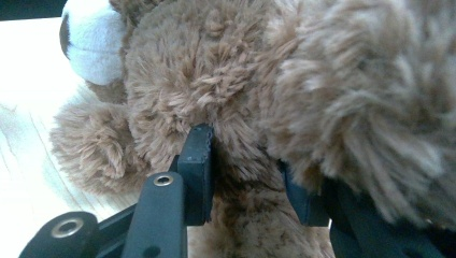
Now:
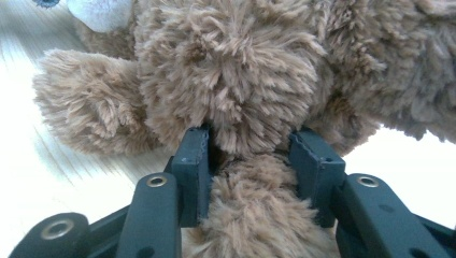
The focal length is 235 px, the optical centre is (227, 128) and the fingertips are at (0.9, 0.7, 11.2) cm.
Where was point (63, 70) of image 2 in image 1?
[76, 122]
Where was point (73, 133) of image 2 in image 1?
[86, 177]
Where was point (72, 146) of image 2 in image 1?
[86, 189]
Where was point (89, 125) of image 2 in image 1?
[100, 168]
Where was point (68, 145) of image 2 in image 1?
[83, 189]
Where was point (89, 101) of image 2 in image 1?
[99, 147]
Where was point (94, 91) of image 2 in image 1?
[102, 138]
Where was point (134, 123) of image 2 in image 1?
[140, 162]
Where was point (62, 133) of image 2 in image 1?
[77, 178]
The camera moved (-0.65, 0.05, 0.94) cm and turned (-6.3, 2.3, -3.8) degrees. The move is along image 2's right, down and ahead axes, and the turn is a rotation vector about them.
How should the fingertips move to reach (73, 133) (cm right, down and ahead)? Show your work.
In image 1: (86, 177)
Lens distortion: small
Without the rotation = (86, 177) rotated by (6.3, -2.3, 3.8) degrees = (73, 142)
Shift in y = 142 - 133 = 9 px, too small to triangulate
Estimated depth ≈ 10.4 cm
Right of the camera = (x - centre x) · depth / focal length = (73 - 227) · 10.4 / 235 = -6.8 cm
Down from the camera = (y - centre y) · depth / focal length = (133 - 128) · 10.4 / 235 = 0.2 cm
Offset = (right, down, depth) - fingertips = (-6.8, 0.2, 10.4) - (0.9, 0.7, 11.2) = (-7.7, -0.5, -0.8) cm
Would closing now pinch that exact spot? no
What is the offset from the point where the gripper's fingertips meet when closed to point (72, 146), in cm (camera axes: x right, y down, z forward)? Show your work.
In image 1: (86, 189)
Lens distortion: small
Without the rotation = (86, 189) rotated by (6.3, -2.3, 3.8) degrees = (73, 154)
Shift in y = 154 - 146 = 8 px, too small to triangulate
Estimated depth ≈ 11.4 cm
Right of the camera = (x - centre x) · depth / focal length = (72 - 227) · 11.4 / 235 = -7.5 cm
Down from the camera = (y - centre y) · depth / focal length = (146 - 128) · 11.4 / 235 = 0.9 cm
Offset = (right, down, depth) - fingertips = (-7.5, 0.9, 11.4) - (0.9, 0.7, 11.2) = (-8.4, 0.2, 0.2) cm
Would closing now pinch that exact spot? no
